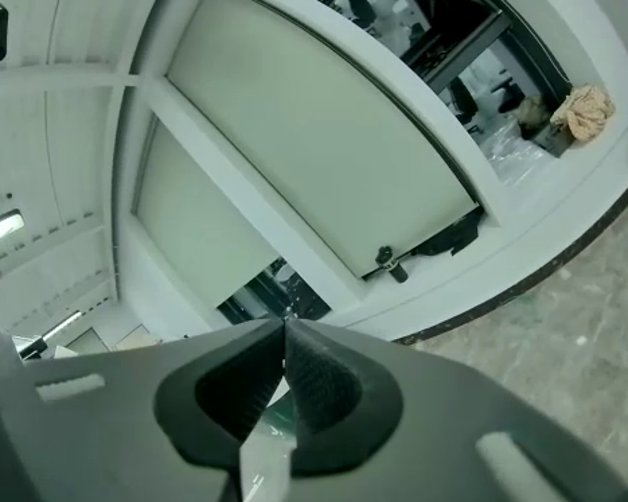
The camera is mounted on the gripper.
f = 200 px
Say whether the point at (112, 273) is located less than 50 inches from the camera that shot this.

No

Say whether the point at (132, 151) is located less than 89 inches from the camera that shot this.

Yes

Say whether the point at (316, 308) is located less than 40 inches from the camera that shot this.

No

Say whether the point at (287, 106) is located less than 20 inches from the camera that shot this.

No

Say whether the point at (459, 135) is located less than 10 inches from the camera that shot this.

No

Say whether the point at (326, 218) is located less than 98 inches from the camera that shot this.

Yes

